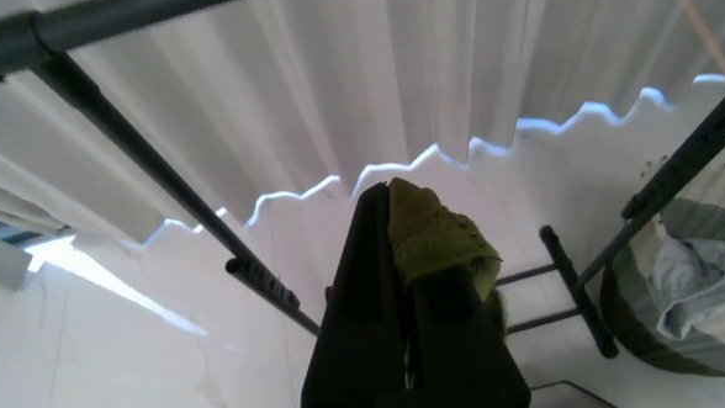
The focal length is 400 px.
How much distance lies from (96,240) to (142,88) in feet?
2.788

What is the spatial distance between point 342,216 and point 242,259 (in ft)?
2.801

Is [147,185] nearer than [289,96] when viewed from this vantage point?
No

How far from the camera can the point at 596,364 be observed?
108.7 centimetres

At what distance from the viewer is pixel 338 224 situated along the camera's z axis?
140.9cm

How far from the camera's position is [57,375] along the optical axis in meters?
1.290

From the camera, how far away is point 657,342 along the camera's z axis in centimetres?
94.9

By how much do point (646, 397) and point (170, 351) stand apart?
1377mm

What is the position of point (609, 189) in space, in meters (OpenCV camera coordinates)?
(0.819, -0.049, 1.329)

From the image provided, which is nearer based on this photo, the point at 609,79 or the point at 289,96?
the point at 289,96

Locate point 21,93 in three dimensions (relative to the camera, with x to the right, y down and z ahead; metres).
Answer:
(-0.803, -0.262, 0.921)

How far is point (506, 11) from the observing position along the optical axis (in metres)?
1.016

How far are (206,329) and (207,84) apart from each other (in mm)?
777

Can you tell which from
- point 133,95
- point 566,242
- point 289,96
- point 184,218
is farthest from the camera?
point 184,218

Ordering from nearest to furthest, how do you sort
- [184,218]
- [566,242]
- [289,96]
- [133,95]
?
1. [133,95]
2. [289,96]
3. [566,242]
4. [184,218]

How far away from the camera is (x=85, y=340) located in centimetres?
133.2

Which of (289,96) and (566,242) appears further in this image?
(566,242)

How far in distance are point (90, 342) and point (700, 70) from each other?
232.3 centimetres

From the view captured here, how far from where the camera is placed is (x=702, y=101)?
4.695 feet

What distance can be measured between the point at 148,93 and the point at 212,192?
1.335 feet

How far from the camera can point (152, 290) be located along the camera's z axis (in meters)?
1.387

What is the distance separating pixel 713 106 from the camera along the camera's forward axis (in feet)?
4.612

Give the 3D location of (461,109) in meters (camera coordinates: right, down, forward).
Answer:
(0.310, -0.295, 1.251)
